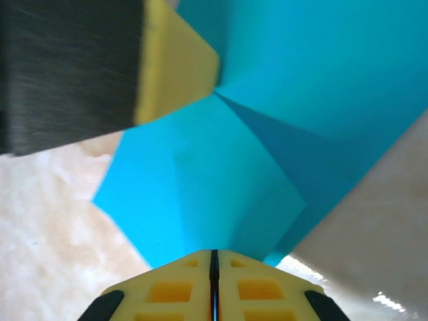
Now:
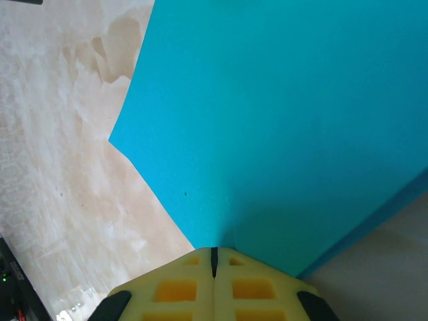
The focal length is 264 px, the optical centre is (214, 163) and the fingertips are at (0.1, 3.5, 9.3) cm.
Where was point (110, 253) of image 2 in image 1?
[88, 295]
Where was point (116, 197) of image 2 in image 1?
[96, 247]
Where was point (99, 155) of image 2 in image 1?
[80, 212]
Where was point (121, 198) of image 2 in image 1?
[102, 248]
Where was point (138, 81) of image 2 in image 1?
[121, 157]
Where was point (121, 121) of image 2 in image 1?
[104, 185]
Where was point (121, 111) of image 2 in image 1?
[104, 178]
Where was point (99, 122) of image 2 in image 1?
[82, 185]
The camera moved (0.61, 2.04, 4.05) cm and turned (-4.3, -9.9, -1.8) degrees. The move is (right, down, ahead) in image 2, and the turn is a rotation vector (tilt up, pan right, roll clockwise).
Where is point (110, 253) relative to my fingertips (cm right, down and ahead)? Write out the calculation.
In image 1: (88, 295)
Lens distortion: small
Without the rotation = (88, 295) rotated by (4.3, 9.9, 1.8) degrees = (140, 261)
Shift in x = 140 - 110 = 30 px
Pixels from centre = 140 - 214 = -74 px
Depth = (focal length · move right - pixels from centre · move ahead) / shift = (264 · 0.61 - (-74) · 4.05) / 30 = (161.04 - (-299.7)) / 30 = 460.74 / 30 = 15.4 cm
Right of the camera = (x - centre x) · depth / focal length = (110 - 214) · 15.4 / 264 = -6.1 cm
Down from the camera = (y - centre y) · depth / focal length = (253 - 163) · 15.4 / 264 = 5.2 cm
From the fingertips = (right, down, depth) - fingertips = (-6.1, 5.2, 15.4) - (0.1, 3.5, 9.3) = (-6.2, 1.7, 6.1) cm
Between the fingers? no
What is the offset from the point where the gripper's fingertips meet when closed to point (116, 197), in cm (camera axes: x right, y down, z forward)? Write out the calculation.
In image 1: (96, 247)
Lens distortion: small
Without the rotation = (96, 247) rotated by (4.3, 9.9, 1.8) degrees = (147, 219)
Shift in x = 147 - 116 = 31 px
Pixels from centre = 147 - 214 = -67 px
Depth = (focal length · move right - pixels from centre · move ahead) / shift = (264 · 0.61 - (-67) · 4.05) / 31 = (161.04 - (-271.35)) / 31 = 432.39 / 31 = 13.9 cm
Right of the camera = (x - centre x) · depth / focal length = (116 - 214) · 13.9 / 264 = -5.2 cm
Down from the camera = (y - centre y) · depth / focal length = (197 - 163) · 13.9 / 264 = 1.8 cm
From the fingertips = (right, down, depth) - fingertips = (-5.2, 1.8, 13.9) - (0.1, 3.5, 9.3) = (-5.3, -1.7, 4.6) cm
Between the fingers? no
